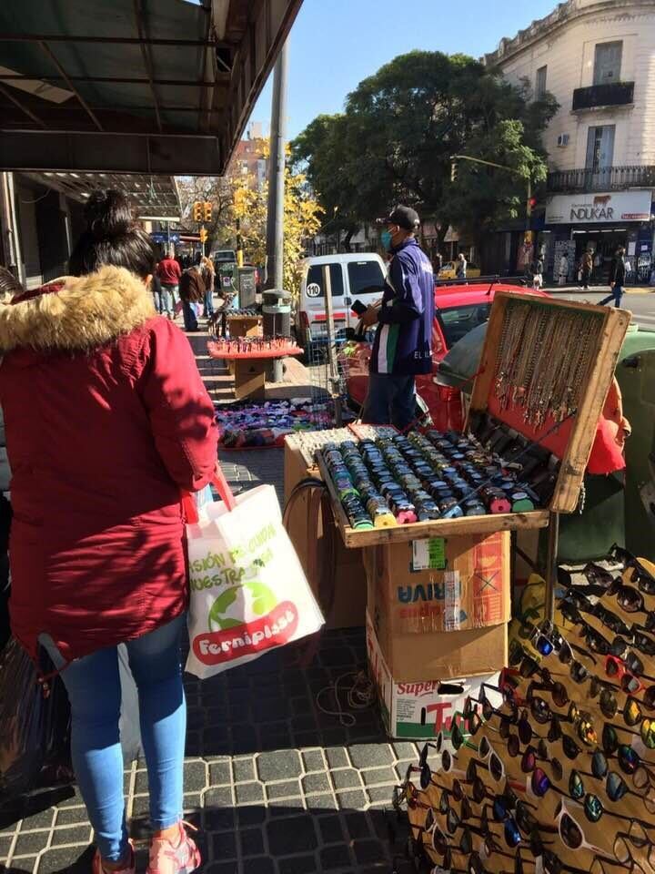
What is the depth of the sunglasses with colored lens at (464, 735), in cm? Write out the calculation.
Opposite edges: (456, 724), (456, 751)
Real span ~ 8.0 cm
Span in pixels = 751 - 724 = 27 px
Focal length ~ 700 px
Distance from the camera = focal length * real span / span in pixels = 700 * 8.0 / 27 = 207.4 cm
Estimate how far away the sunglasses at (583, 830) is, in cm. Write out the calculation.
Opposite edges: (559, 808), (605, 853)
Real span ~ 15.0 cm
Span in pixels = sqrt((605 - 559)**2 + (853 - 808)**2) = 64 px
Distance from the camera = focal length * real span / span in pixels = 700 * 15.0 / 64 = 164.1 cm
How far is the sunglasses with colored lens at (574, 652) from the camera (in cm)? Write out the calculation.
Opposite edges: (560, 646), (595, 663)
Real span ~ 10.8 cm
Span in pixels = sqrt((595 - 560)**2 + (663 - 646)**2) = 39 px
Distance from the camera = focal length * real span / span in pixels = 700 * 10.8 / 39 = 193.8 cm
